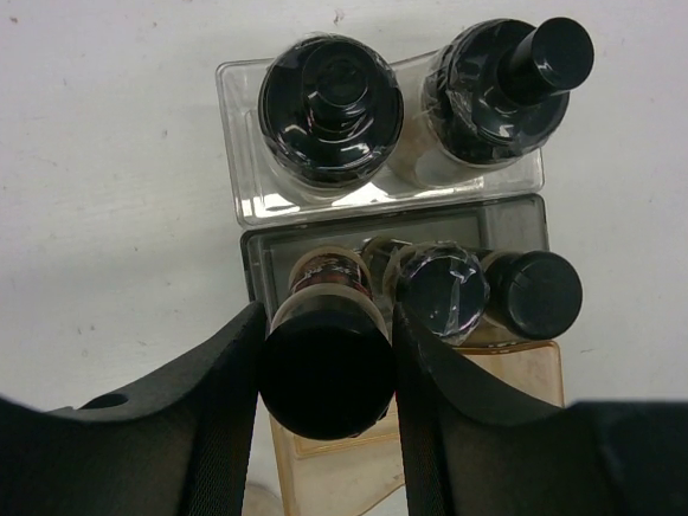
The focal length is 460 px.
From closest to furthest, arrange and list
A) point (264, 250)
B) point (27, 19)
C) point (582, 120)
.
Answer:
1. point (264, 250)
2. point (27, 19)
3. point (582, 120)

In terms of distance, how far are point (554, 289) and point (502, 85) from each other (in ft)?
0.297

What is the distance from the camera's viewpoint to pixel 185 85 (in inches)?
10.91

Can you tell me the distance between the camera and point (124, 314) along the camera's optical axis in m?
0.284

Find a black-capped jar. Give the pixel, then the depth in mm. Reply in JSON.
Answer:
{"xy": [326, 379], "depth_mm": 126}

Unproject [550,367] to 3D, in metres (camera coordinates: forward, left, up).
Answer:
(0.254, -0.115, -0.061)

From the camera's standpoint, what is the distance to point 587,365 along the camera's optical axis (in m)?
0.325

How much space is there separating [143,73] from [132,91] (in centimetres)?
1.3

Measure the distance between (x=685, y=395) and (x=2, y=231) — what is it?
47.5 centimetres

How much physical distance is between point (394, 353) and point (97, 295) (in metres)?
0.222

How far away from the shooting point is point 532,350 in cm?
25.2

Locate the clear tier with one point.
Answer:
[235,148]

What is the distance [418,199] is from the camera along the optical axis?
0.837 feet

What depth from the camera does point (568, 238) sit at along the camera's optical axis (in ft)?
1.034

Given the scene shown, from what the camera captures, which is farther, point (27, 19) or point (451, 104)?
point (27, 19)

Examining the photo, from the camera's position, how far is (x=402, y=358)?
0.117m

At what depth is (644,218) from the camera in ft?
1.053

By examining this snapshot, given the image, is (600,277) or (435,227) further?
(600,277)

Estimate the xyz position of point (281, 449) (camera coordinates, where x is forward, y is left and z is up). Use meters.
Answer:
(0.236, 0.032, -0.098)
